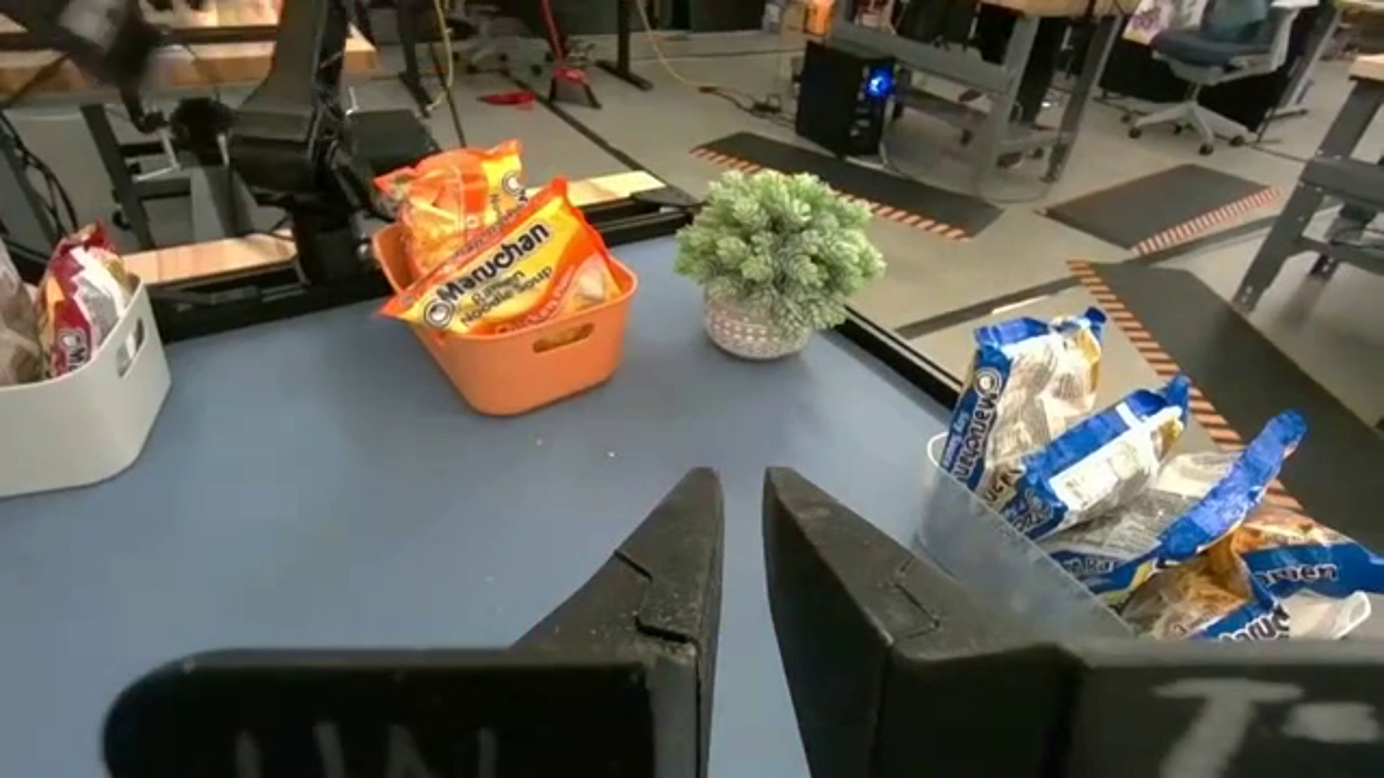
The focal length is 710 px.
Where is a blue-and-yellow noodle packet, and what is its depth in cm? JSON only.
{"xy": [1203, 493], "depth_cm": 33.3}
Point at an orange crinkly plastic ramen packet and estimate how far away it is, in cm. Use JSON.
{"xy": [459, 191], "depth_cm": 56.1}
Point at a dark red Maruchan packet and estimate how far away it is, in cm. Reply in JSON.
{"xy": [89, 284], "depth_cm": 41.4}
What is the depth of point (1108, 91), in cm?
442.6
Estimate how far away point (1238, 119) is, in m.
4.23
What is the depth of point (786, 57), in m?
5.23
